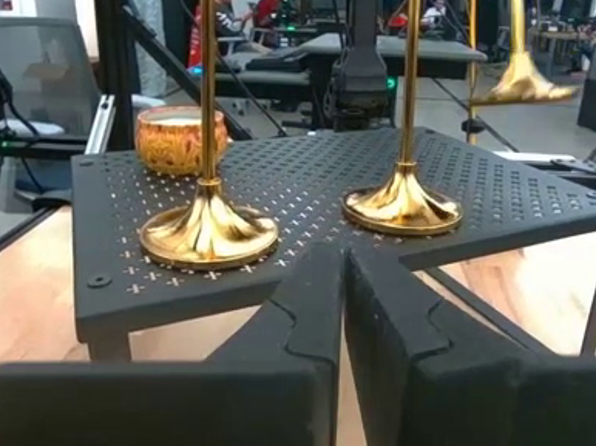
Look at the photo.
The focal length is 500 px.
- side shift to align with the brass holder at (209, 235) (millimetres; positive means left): 50
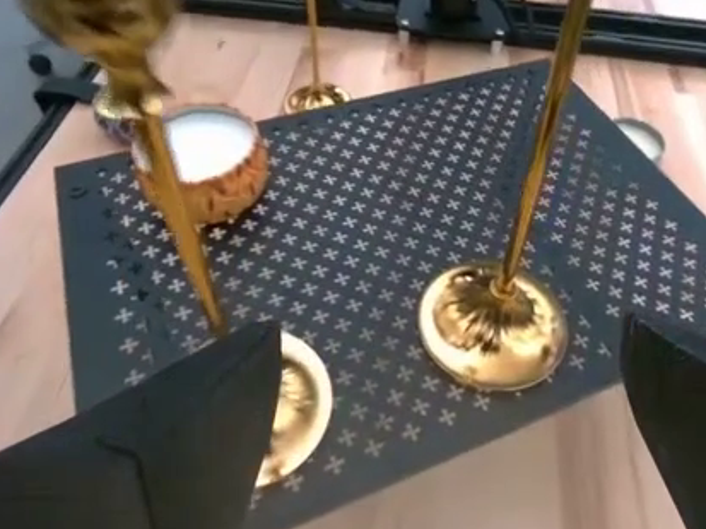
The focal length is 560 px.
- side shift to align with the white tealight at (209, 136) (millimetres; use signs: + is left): 106
